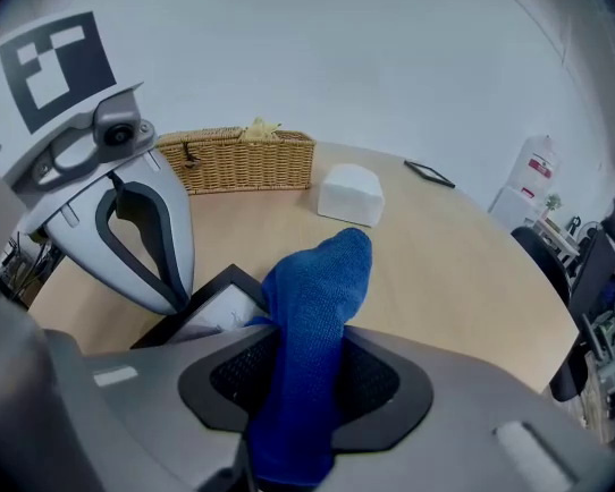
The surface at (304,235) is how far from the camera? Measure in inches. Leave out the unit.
8.4

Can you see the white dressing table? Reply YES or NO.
NO

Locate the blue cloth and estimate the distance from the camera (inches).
(310,332), 3.4 inches

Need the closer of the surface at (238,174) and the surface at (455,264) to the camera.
surface at (455,264)

